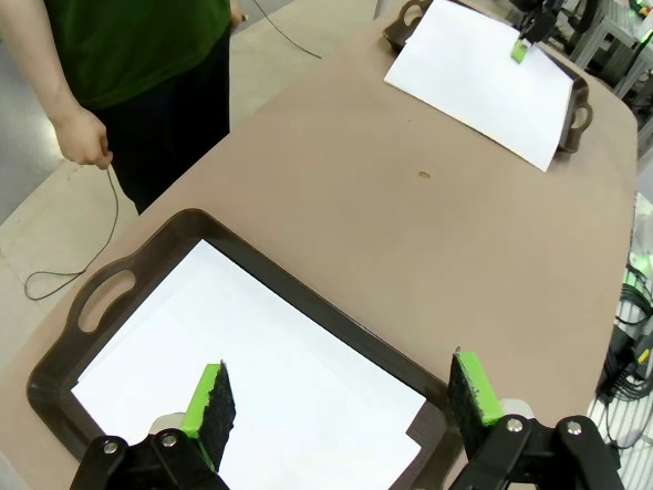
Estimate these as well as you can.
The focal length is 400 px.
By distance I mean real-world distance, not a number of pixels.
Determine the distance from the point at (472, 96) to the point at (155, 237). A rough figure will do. about 0.51 meters
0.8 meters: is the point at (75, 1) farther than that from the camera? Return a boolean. false
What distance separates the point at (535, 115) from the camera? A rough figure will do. about 0.58 meters
